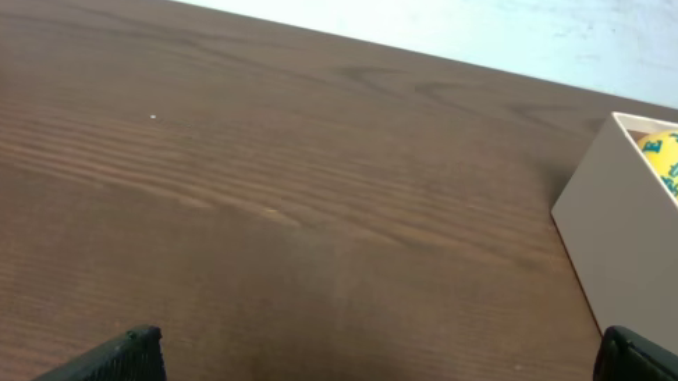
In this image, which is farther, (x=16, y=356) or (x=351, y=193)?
(x=351, y=193)

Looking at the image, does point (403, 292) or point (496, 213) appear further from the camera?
point (496, 213)

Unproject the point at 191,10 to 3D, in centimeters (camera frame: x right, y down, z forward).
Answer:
(-18.3, -22.5, 57.9)

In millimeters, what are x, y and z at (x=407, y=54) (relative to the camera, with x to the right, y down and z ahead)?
(88, -173, 573)

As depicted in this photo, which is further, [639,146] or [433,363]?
[639,146]

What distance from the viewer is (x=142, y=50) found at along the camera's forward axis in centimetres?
48.4

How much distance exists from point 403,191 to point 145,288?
0.201 metres

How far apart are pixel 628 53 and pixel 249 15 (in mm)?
487

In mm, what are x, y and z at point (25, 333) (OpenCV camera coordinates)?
(-161, 74, 244)

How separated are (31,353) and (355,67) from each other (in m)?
0.407

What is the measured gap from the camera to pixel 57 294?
0.263 meters

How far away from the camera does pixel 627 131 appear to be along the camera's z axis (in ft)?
0.937

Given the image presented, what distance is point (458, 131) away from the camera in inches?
17.88

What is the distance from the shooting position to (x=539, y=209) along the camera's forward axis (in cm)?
37.8

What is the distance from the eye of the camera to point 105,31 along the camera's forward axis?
503 millimetres

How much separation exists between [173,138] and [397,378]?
0.853 feet

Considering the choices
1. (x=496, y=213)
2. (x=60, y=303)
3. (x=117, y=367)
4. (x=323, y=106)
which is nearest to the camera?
(x=117, y=367)

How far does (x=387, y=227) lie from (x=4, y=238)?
0.796 feet

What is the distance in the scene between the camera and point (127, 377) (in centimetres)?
8.5

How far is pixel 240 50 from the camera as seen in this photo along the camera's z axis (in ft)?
1.688

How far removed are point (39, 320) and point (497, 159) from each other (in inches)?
14.64

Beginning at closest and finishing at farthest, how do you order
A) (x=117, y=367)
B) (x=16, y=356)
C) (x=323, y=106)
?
(x=117, y=367), (x=16, y=356), (x=323, y=106)

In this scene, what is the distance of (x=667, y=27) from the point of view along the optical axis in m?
0.517
